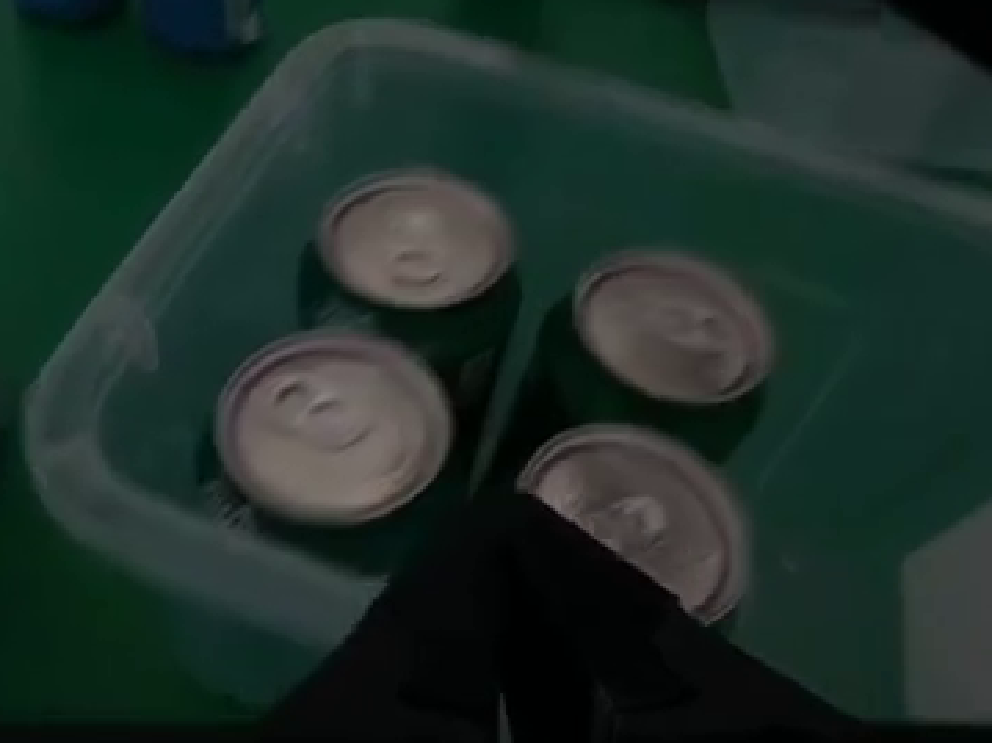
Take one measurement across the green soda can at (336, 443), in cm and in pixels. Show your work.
Real size ≈ 6.6 cm
Opposite edges: (218, 399), (464, 490)
Size in the image = √((464 - 218)² + (490 - 399)²) = 262 px
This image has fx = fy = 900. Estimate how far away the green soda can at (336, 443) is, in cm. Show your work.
Distance = focal length · real size / size in the image = 900 · 6.6 / 262 = 22.7 cm
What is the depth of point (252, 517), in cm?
20.9
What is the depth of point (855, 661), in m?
0.299
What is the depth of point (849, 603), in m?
0.314
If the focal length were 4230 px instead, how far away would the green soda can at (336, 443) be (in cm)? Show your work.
Distance = focal length · real size / size in the image = 4230 · 6.6 / 262 = 106.6 cm
